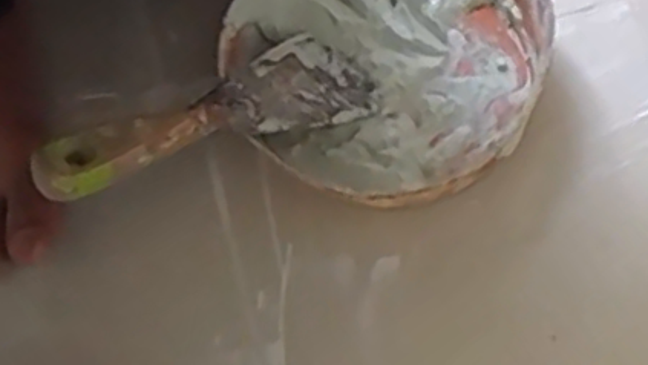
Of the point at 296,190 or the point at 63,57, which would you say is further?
the point at 63,57

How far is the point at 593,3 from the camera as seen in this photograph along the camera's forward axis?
0.528m

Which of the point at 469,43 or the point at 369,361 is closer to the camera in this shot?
the point at 369,361

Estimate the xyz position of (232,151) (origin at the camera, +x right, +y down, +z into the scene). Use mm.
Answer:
(-53, -18, 515)

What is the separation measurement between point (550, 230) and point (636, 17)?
5.63 inches

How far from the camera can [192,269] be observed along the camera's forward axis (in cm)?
49.5

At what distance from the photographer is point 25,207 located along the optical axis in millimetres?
512

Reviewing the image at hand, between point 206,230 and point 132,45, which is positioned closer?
point 206,230

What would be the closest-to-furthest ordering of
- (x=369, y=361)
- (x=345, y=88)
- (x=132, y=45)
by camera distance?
(x=369, y=361) → (x=345, y=88) → (x=132, y=45)

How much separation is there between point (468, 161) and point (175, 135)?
0.163m

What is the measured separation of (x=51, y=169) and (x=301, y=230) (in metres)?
0.142

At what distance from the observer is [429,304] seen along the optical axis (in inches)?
18.61

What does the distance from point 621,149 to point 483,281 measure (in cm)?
10.9

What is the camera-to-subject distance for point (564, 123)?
501 millimetres

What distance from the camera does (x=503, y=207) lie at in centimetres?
49.0

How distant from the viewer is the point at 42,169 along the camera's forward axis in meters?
0.420

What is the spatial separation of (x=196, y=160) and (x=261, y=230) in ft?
0.191

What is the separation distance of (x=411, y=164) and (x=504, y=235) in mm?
65

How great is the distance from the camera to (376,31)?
0.522m

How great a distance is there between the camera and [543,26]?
0.490m

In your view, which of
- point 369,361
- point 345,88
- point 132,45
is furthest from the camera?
point 132,45

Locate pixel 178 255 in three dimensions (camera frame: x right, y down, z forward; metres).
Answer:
(-0.081, 0.041, 0.498)

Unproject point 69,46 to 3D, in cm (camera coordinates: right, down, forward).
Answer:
(-15.9, -8.5, 56.1)
